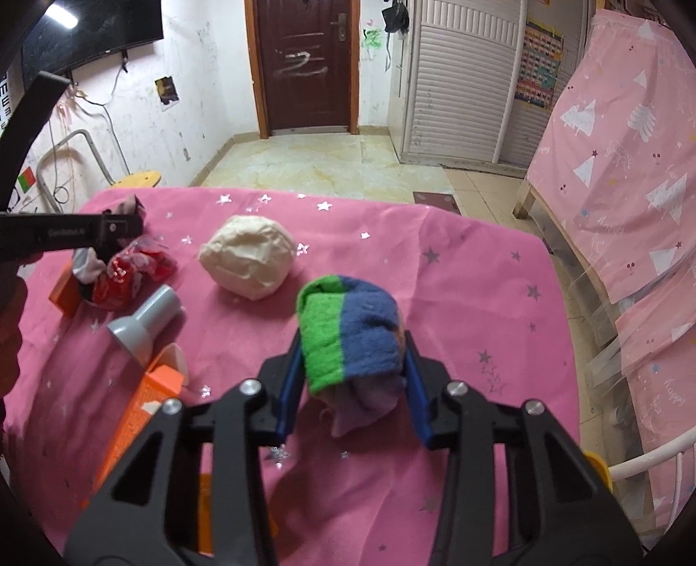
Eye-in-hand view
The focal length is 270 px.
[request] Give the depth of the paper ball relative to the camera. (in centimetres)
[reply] roughly 13.3cm
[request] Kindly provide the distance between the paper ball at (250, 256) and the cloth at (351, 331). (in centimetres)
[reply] roughly 7.3cm
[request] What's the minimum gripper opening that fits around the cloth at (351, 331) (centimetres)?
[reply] roughly 3.6cm
